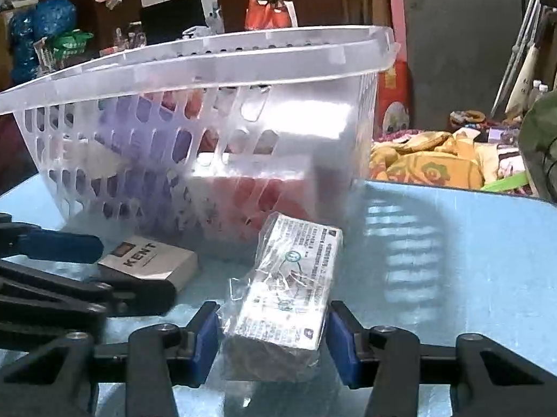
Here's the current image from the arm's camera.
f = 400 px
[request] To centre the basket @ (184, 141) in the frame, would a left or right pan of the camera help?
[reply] left
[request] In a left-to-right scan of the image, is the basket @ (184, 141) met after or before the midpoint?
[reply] before
